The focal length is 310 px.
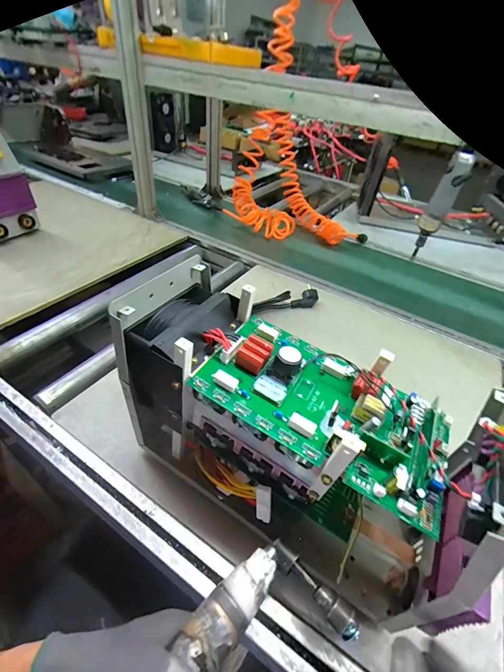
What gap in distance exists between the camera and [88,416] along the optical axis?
0.475m

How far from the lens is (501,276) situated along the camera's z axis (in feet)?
3.176

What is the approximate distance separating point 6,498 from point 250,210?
0.996 meters

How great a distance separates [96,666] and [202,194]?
3.918 feet

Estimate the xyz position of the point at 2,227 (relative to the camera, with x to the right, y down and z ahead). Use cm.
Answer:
(-61.0, -26.6, 76.9)

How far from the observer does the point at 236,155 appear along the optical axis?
4.613 feet

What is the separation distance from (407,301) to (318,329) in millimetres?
305

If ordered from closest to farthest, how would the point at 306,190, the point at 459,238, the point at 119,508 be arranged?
the point at 119,508
the point at 459,238
the point at 306,190

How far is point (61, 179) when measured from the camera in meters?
1.122

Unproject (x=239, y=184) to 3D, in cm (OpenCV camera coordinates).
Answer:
(-4.1, -50.6, 105.3)

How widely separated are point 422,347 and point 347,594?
49.1 cm

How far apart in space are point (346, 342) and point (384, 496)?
45.2 centimetres

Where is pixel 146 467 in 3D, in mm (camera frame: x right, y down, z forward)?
(-143, 179, 429)

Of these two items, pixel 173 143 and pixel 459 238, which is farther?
pixel 173 143

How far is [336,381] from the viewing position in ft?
1.064

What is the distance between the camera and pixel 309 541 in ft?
1.195

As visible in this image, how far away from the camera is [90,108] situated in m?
2.118

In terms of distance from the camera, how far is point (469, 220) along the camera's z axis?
1.285 meters

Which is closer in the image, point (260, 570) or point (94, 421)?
point (260, 570)

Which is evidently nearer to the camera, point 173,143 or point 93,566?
point 93,566

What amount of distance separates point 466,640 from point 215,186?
1312mm

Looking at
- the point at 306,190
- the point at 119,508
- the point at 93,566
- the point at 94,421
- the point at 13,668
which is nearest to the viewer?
the point at 13,668

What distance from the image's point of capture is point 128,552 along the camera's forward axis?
98.4cm
